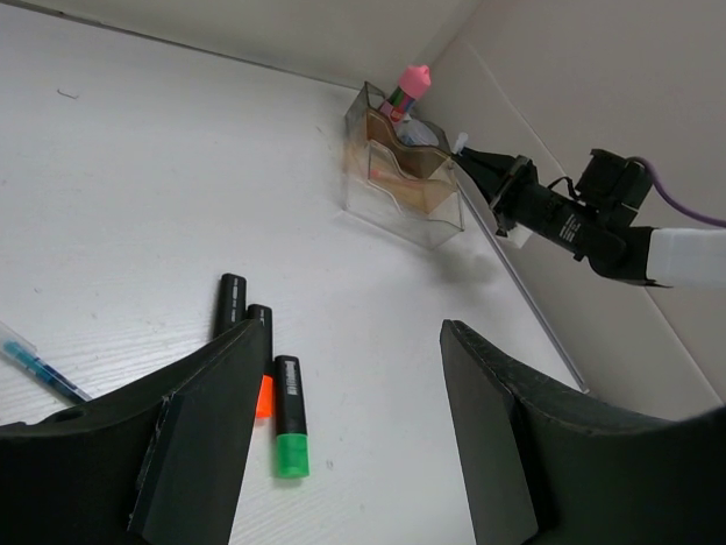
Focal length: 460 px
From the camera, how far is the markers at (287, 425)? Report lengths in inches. It's roughly 15 inches from the lens.
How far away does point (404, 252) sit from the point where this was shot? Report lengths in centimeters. Its depth is about 62 centimeters.
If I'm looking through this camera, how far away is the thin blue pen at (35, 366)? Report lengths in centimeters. Looks like 31 centimeters.
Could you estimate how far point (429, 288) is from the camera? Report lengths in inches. Roughly 24 inches from the viewpoint.
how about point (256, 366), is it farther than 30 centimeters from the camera No
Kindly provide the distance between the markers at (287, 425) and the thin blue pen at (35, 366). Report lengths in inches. About 7 inches, straight-line.
